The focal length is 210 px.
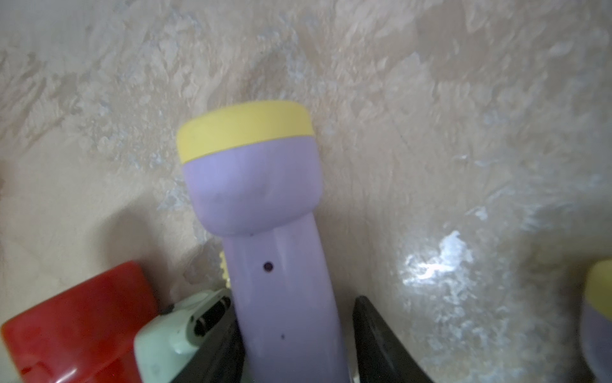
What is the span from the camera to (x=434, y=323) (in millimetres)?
93

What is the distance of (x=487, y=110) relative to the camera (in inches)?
3.25

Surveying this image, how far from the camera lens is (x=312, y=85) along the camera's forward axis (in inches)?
3.71

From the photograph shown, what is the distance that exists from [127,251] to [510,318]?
18.7 centimetres

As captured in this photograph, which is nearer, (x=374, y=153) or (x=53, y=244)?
(x=374, y=153)

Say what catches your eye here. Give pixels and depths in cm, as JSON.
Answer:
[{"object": "pale green flashlight", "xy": [171, 335], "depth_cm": 7.3}]

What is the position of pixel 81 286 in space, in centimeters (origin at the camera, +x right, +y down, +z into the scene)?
(-9.4, 3.8, 9.1)

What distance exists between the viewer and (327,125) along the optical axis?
0.310 ft

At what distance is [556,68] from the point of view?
77 millimetres

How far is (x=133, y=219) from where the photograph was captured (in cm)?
11.8

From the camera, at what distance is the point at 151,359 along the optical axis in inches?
2.87

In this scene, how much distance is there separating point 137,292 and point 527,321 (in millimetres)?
170

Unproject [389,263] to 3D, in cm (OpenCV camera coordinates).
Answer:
(3.9, 3.0, 9.4)

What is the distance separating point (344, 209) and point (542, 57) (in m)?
0.09

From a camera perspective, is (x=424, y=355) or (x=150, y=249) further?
(x=150, y=249)

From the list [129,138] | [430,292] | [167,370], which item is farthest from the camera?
[129,138]

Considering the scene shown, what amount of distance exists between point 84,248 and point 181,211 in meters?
0.07

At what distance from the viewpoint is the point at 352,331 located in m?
0.10
